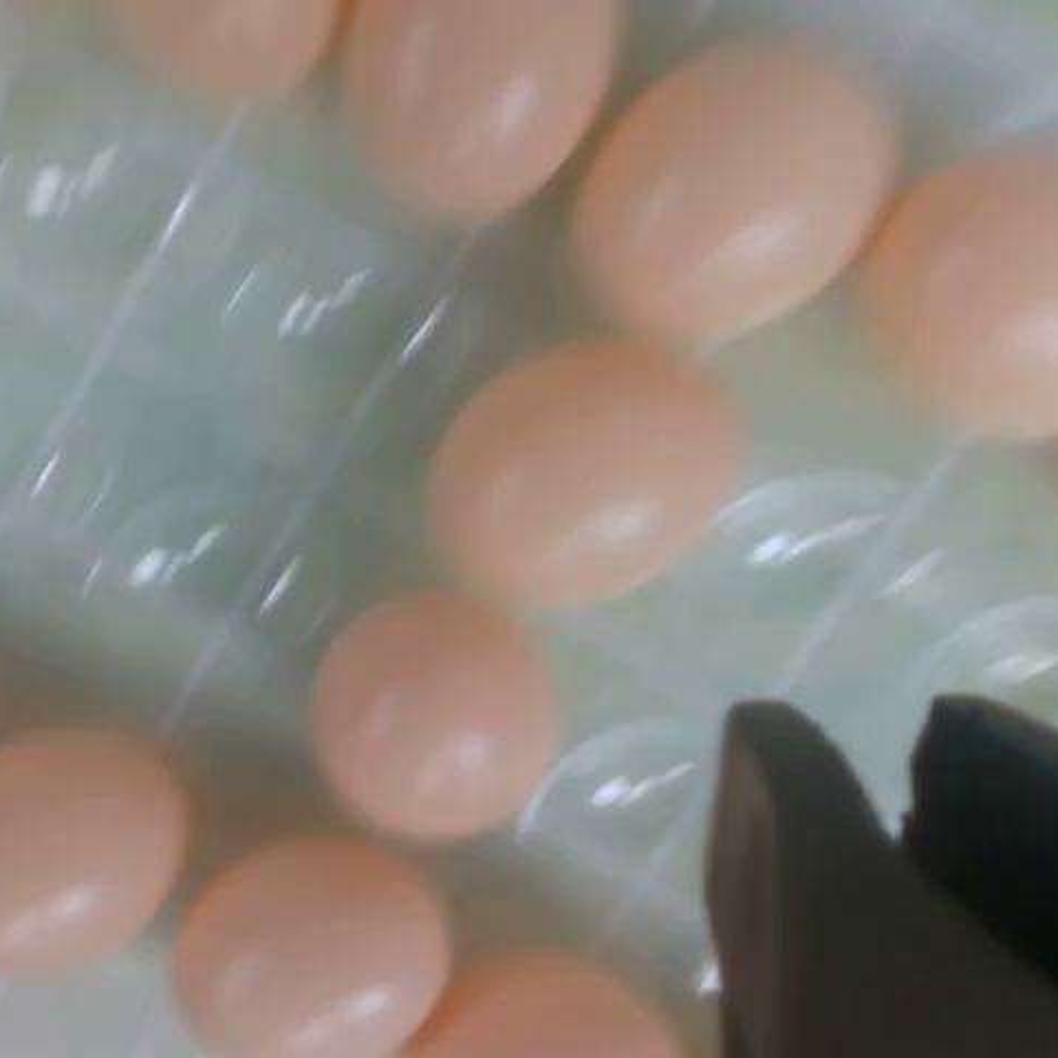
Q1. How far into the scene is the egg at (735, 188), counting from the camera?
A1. 20.5 centimeters.

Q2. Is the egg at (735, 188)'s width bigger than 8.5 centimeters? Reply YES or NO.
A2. NO.

